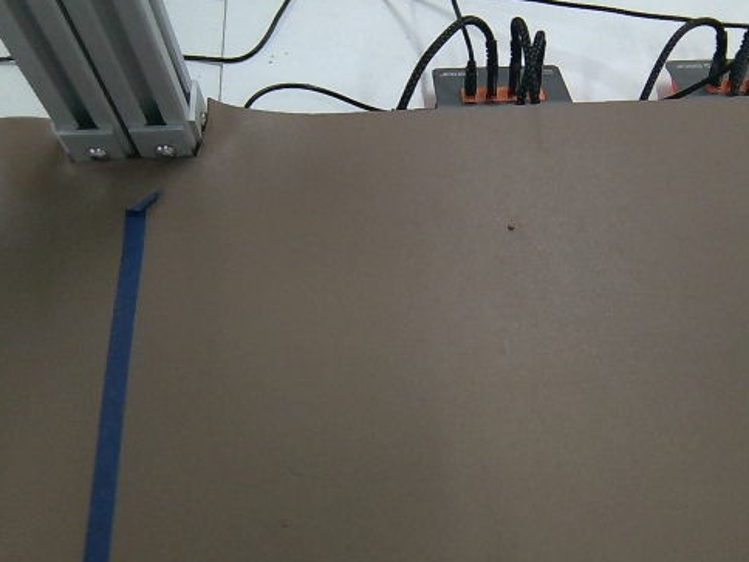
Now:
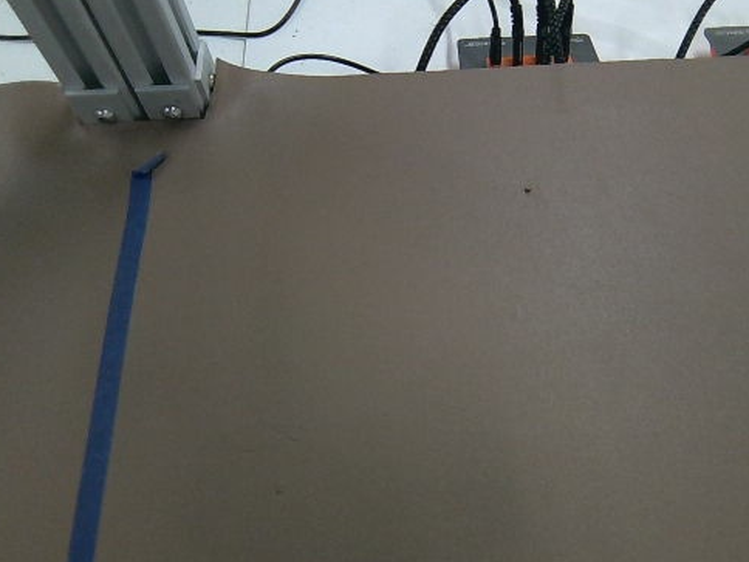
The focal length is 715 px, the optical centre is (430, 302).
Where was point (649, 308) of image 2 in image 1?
[626, 341]
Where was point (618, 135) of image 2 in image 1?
[593, 174]
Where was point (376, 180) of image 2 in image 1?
[367, 218]
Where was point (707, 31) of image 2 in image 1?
[669, 64]
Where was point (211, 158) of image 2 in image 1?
[204, 196]
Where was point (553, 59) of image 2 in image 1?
[528, 96]
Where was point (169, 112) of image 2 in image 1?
[162, 150]
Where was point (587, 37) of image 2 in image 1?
[556, 69]
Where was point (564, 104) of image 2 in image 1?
[542, 144]
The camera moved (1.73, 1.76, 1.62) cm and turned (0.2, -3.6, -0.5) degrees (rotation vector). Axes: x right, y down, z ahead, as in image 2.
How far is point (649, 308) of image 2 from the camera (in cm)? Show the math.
Same point in image 1: (626, 341)
Lens distortion: small
With the camera's turn undone = (626, 341) rotated by (-0.2, 3.6, 0.5) degrees = (675, 346)
Parallax in y = 346 - 308 = 38 px
Pixels from centre = 346 - 302 = 44 px
Depth = (focal length * move down - pixels from centre * move ahead) / parallax = (715 * 1.76 - 44 * 1.62) / 38 = (1258.4 - 71.28) / 38 = 1187.12 / 38 = 31.2 cm
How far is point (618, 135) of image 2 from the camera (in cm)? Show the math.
Same point in image 1: (593, 174)
Lens distortion: small
With the camera's turn undone = (593, 174) rotated by (-0.2, 3.6, 0.5) degrees = (642, 176)
Parallax in y = 176 - 135 = 41 px
Pixels from centre = 176 - 302 = -126 px
Depth = (focal length * move down - pixels from centre * move ahead) / parallax = (715 * 1.76 - (-126) * 1.62) / 41 = (1258.4 - (-204.12)) / 41 = 1462.52 / 41 = 35.7 cm
